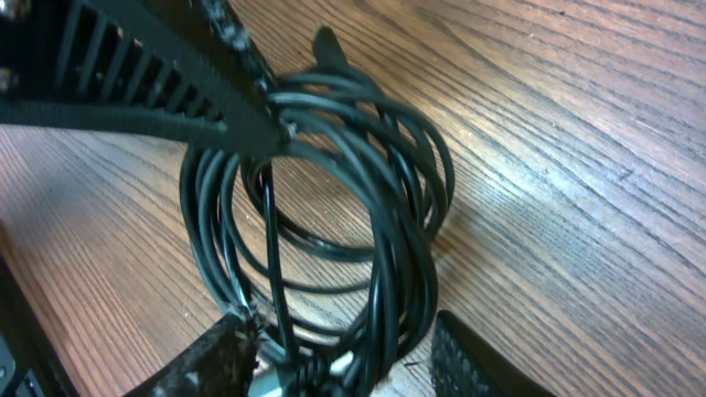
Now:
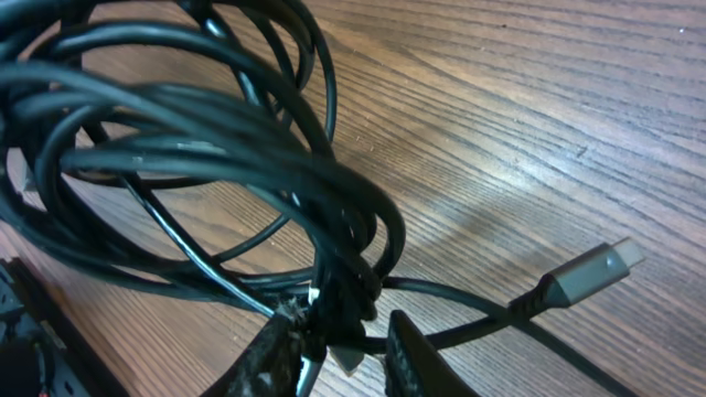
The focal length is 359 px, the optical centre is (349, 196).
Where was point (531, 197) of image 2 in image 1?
[555, 217]
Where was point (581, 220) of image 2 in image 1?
[610, 253]
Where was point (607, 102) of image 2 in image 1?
[668, 121]
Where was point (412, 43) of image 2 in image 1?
[449, 15]
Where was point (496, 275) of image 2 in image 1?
[498, 298]
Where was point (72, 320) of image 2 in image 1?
[8, 262]
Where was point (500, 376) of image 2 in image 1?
out of view
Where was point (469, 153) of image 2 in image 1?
[492, 154]
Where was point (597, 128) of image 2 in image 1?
[649, 150]
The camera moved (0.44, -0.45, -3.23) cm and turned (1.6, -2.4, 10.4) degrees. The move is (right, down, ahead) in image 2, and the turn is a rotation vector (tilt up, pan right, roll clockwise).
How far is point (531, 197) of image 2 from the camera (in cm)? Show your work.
Match in image 1: (555, 217)
Lens distortion: small
With the camera's turn undone = (555, 217) rotated by (-1.6, 2.4, -10.4) degrees = (577, 188)
Disparity in x = 577 − 531 = 46 px
Pixels from centre = 577 − 349 = 228 px
Depth = (focal length × move right − pixels from centre × move ahead) / disparity = (359 × 0.44 − 228 × (-3.23)) / 46 = (157.96 − (-736.44)) / 46 = 894.4 / 46 = 19.4 cm
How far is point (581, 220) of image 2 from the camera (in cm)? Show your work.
Match in image 1: (610, 253)
Lens distortion: small
With the camera's turn undone = (610, 253) rotated by (-1.6, 2.4, -10.4) degrees = (642, 214)
Disparity in x = 642 − 581 = 61 px
Pixels from centre = 642 − 349 = 293 px
Depth = (focal length × move right − pixels from centre × move ahead) / disparity = (359 × 0.44 − 293 × (-3.23)) / 61 = (157.96 − (-946.39)) / 61 = 1104.35 / 61 = 18.1 cm
